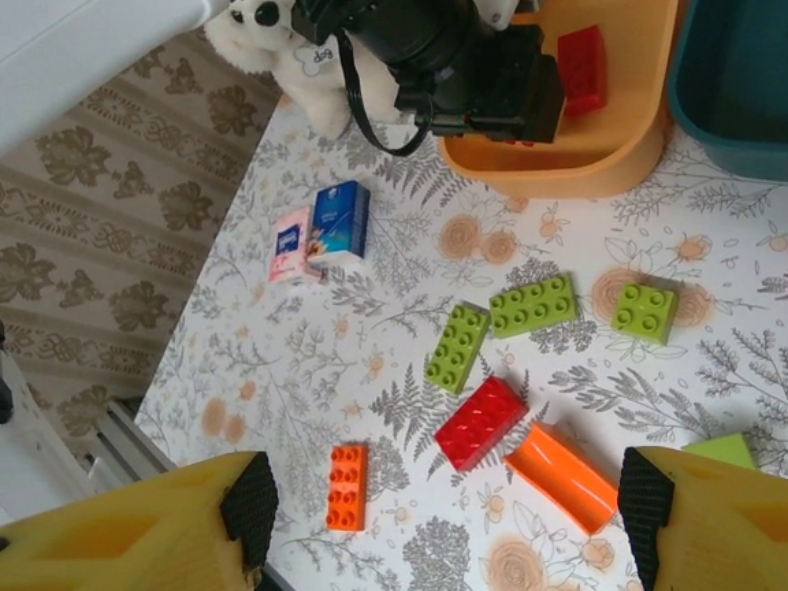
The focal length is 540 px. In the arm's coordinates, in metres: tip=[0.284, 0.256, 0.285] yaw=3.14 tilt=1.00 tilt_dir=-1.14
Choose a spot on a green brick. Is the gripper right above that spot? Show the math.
Green brick: pixel (448, 370)
Spot straight below the gripper: (707, 495)
Error right in the picture ≈ -0.163 m
Error up in the picture ≈ 0.094 m
Picture right, in the arm's axes = (cos(yaw), sin(yaw)) = (cos(3.14), sin(3.14)) = (-1.000, 0.002)
Picture up, in the arm's axes = (-sin(yaw), cos(yaw)) = (-0.002, -1.000)
Move = error right × picture right + error up × picture up = -0.163 × (-1.000, 0.002) + 0.094 × (-0.002, -1.000) = (0.163, -0.094) m
New position = tip + move = (0.284, 0.256) + (0.163, -0.094) = (0.447, 0.162) m
Length of the move = √(0.163² + (-0.094)²) = 0.188 m
Lined up (within 0.02 m)? 0.188 ≥ 0.02, so no
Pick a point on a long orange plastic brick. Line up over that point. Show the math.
Long orange plastic brick: pixel (348, 479)
Spot straight below the gripper: (707, 495)
Error right in the picture ≈ -0.260 m
Error up in the picture ≈ 0.020 m
Picture right, in the arm's axes = (cos(yaw), sin(yaw)) = (cos(3.14), sin(3.14)) = (-1.000, 0.002)
Picture up, in the arm's axes = (-sin(yaw), cos(yaw)) = (-0.002, -1.000)
Move = error right × picture right + error up × picture up = -0.260 × (-1.000, 0.002) + 0.020 × (-0.002, -1.000) = (0.260, -0.021) m
New position = tip + move = (0.284, 0.256) + (0.260, -0.021) = (0.544, 0.235) m
Length of the move = √(0.260² + (-0.021)²) = 0.261 m
Lined up before moving (within 0.02 m)? 0.261 ≥ 0.02, so no
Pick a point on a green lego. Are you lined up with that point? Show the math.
Green lego: pixel (545, 304)
Spot straight below the gripper: (707, 495)
Error right in the picture ≈ -0.079 m
Error up in the picture ≈ 0.128 m
Picture right, in the arm's axes = (cos(yaw), sin(yaw)) = (cos(3.14), sin(3.14)) = (-1.000, 0.002)
Picture up, in the arm's axes = (-sin(yaw), cos(yaw)) = (-0.002, -1.000)
Move = error right × picture right + error up × picture up = -0.079 × (-1.000, 0.002) + 0.128 × (-0.002, -1.000) = (0.079, -0.128) m
New position = tip + move = (0.284, 0.256) + (0.079, -0.128) = (0.363, 0.128) m
Length of the move = √(0.079² + (-0.128)²) = 0.150 m
Lined up (within 0.02 m)? 0.150 ≥ 0.02, so no
